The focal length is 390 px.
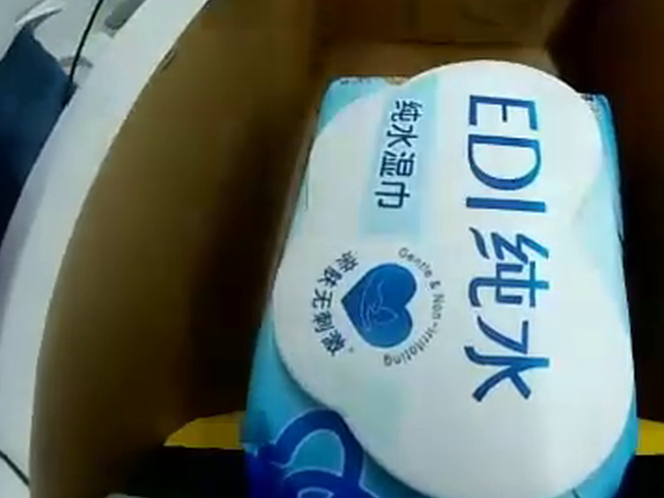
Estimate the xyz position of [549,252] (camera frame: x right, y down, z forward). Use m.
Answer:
(0.042, 0.001, 0.068)

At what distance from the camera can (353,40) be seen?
7.87 inches

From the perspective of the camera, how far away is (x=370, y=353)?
0.233 feet

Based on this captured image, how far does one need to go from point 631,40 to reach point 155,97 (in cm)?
17.0

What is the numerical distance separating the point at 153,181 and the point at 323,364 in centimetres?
5.7

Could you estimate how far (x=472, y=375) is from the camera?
6.5cm

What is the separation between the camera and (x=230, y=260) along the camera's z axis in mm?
125

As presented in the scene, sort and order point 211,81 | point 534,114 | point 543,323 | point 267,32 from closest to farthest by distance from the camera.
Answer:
point 543,323 → point 534,114 → point 211,81 → point 267,32

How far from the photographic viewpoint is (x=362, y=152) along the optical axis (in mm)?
89

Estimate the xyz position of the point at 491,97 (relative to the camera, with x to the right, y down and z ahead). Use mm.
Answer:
(39, -39, 88)

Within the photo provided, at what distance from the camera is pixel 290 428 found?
72 millimetres

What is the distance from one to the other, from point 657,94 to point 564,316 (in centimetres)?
10.5

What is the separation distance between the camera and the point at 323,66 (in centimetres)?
19.9

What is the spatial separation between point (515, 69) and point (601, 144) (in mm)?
33

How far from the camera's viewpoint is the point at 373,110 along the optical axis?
95 millimetres

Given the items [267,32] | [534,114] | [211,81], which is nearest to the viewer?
[534,114]

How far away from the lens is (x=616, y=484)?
53 millimetres

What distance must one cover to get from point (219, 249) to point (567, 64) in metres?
0.19

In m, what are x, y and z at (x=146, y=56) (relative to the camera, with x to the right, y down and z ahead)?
(-0.161, -0.152, 0.270)

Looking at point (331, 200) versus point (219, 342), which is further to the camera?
point (219, 342)

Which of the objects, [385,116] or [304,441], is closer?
[304,441]

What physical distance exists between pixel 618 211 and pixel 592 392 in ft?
0.14
